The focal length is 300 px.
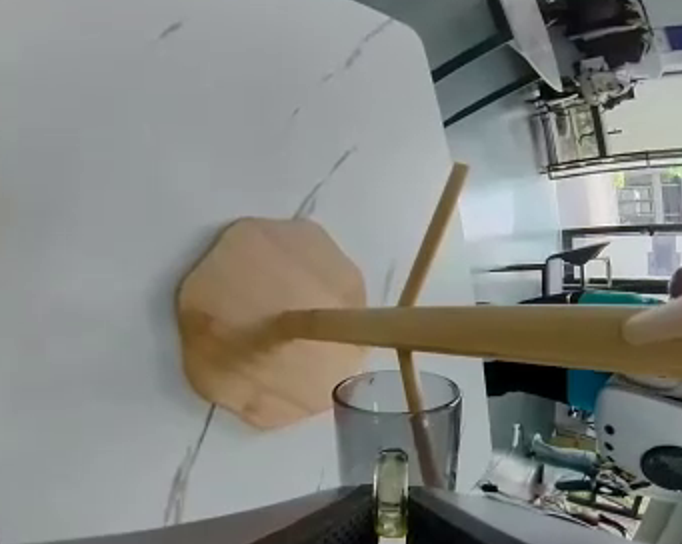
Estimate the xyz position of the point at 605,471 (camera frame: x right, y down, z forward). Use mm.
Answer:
(2607, 1876, 1841)

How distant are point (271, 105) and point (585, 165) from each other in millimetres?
4011

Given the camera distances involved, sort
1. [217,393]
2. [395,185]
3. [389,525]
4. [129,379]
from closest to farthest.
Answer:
1. [389,525]
2. [129,379]
3. [217,393]
4. [395,185]

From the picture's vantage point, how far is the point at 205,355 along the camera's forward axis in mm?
195

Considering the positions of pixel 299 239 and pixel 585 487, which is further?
pixel 585 487

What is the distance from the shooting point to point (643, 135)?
2.301 metres

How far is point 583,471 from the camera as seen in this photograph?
6.738ft

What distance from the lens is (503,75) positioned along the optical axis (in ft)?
8.280

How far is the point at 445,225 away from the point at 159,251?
178 millimetres

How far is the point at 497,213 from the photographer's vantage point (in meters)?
2.269

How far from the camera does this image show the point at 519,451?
8.053ft

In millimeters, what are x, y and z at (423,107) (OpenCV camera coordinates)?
(99, -221, 381)

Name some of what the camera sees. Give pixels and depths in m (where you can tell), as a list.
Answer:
- wooden mug tree [273,325]: 0.225 m
- clear glass cup [399,425]

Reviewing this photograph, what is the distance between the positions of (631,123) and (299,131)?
4.096 metres

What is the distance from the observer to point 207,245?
0.215m

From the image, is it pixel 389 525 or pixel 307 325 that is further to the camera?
pixel 307 325

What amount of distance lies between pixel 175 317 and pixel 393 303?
0.679 ft

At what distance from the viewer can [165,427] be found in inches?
7.02
